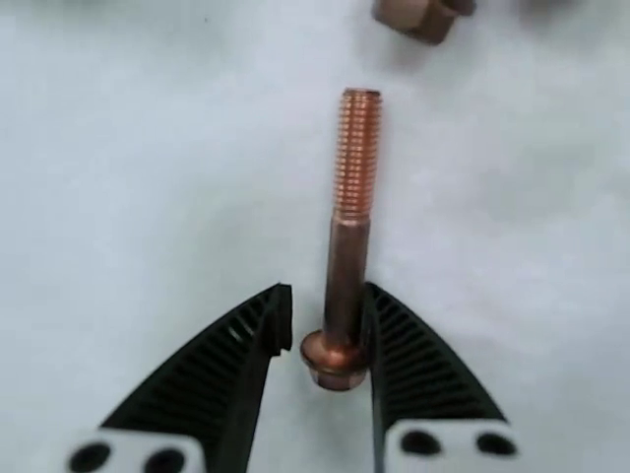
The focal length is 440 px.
Prompt: Does pixel 426,266 fall at a range of less than 40mm from the camera?
Response: no

Prompt: Okay, pixel 215,335 versus pixel 157,323: which one's closer to the camera?
Response: Going with pixel 215,335.

Prompt: Estimate the distance that separates pixel 215,335 and pixel 274,334.
Response: Roughly 16mm in a straight line.

Prompt: Compute the depth difference, pixel 274,334 minus pixel 414,398.
Response: The gap is 28mm.

Prompt: what is distance of pixel 400,441 to the camera
Response: Its depth is about 75mm.

Prompt: Determine whether pixel 114,34 is positioned at a distance of less than 57mm from the camera.
Response: no

Prompt: Say how far pixel 157,323 is from pixel 414,398.
Response: The distance is about 98mm.

Prompt: Give me the direct distance from pixel 400,441 to pixel 426,266.
Response: They're about 46mm apart.

